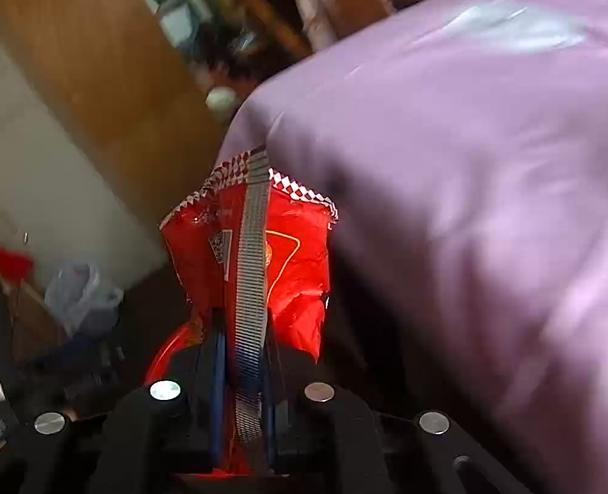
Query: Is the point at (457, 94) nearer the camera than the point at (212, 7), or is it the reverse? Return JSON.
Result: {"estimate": "point at (457, 94)"}
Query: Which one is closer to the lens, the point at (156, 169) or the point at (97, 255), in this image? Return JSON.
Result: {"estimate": "point at (97, 255)"}
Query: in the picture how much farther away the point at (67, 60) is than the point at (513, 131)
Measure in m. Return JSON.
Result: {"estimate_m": 0.970}
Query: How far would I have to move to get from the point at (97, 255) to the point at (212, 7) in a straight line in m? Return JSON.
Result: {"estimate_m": 3.192}
